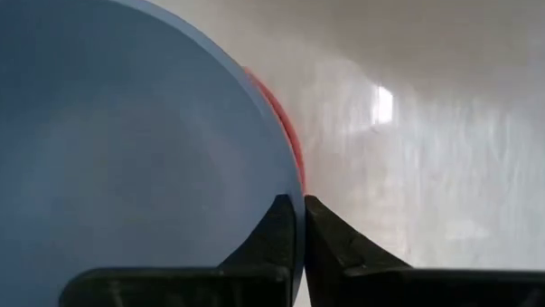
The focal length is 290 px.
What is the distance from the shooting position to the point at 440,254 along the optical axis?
0.723 ft

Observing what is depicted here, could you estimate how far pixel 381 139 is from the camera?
222 mm

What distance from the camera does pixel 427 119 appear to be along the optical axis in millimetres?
219

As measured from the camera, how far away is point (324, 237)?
0.233ft

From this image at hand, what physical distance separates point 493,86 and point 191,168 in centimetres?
22.1

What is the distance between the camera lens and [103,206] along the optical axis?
0.136m

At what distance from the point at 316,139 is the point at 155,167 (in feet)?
0.426

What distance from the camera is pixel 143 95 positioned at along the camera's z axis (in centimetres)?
12.6

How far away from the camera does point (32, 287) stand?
0.434 feet

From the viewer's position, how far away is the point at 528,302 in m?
0.035

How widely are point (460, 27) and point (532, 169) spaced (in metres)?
0.116

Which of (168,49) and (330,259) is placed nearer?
(330,259)

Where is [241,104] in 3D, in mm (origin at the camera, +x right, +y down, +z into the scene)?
(-12, -19, 115)

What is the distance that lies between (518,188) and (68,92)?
0.288 metres

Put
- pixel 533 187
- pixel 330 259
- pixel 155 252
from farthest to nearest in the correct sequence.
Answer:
pixel 533 187 > pixel 155 252 > pixel 330 259

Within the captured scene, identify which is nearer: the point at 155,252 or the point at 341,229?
the point at 341,229

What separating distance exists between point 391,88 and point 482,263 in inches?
5.81

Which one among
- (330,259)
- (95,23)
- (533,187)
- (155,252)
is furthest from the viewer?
(533,187)

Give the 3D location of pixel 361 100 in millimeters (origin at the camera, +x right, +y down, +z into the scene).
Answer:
(68, -40, 223)

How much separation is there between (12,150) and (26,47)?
4.8cm

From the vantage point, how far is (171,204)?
0.134m

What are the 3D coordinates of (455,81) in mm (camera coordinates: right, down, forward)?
(135, -53, 216)
